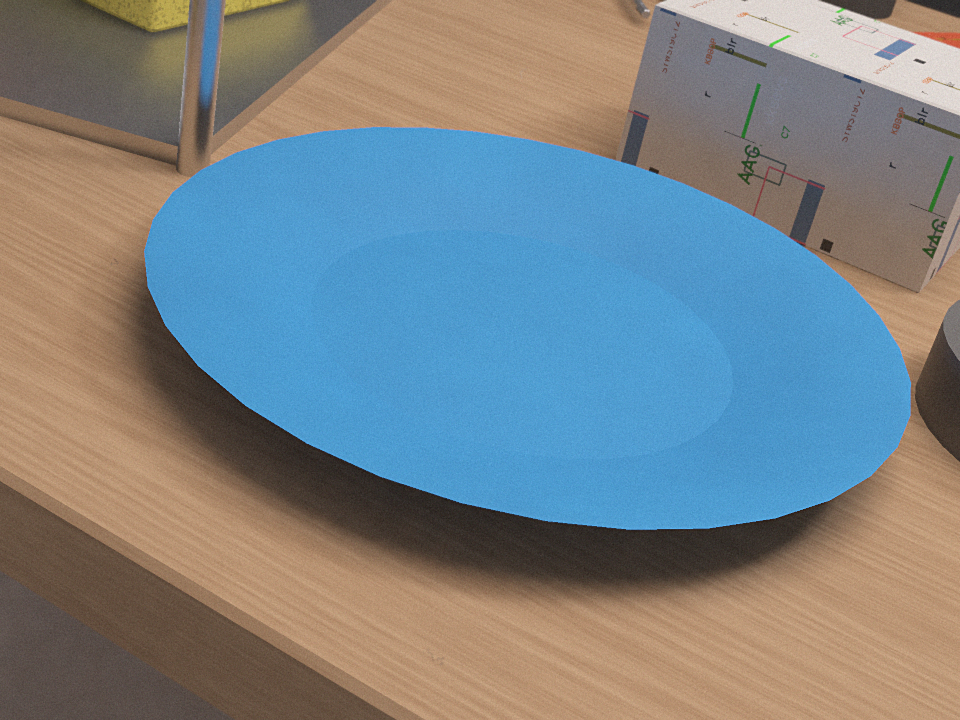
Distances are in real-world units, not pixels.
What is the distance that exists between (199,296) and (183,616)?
97 millimetres

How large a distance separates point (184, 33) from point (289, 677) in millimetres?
331

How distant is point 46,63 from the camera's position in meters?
0.49

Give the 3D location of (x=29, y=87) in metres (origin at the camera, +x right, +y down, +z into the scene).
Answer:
(-0.153, -0.092, 0.472)

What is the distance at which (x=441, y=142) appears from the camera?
0.47 m

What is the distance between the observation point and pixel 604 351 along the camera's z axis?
0.40 m

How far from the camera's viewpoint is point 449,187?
458mm

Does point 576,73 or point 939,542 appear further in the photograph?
point 576,73

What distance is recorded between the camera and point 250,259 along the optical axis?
1.283 ft

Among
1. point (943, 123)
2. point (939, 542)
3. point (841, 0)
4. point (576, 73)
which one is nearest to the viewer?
point (939, 542)

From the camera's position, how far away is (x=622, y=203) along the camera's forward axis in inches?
18.38

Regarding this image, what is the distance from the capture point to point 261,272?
389mm

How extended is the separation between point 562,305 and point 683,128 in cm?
12.2

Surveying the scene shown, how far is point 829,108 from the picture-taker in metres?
0.47

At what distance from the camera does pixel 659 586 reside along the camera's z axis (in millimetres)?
319

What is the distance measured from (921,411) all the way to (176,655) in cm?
22.9

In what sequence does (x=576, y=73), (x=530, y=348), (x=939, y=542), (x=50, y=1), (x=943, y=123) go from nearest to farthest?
(x=939, y=542) < (x=530, y=348) < (x=943, y=123) < (x=50, y=1) < (x=576, y=73)

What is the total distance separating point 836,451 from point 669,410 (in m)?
0.05

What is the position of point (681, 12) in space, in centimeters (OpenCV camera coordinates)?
(7.1, -12.2, 49.1)

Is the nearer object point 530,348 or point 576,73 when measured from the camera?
point 530,348

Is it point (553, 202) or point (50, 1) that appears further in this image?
point (50, 1)

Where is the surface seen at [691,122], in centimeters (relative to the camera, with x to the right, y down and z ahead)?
(7.6, -8.6, 50.4)

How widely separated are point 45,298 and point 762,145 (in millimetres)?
253
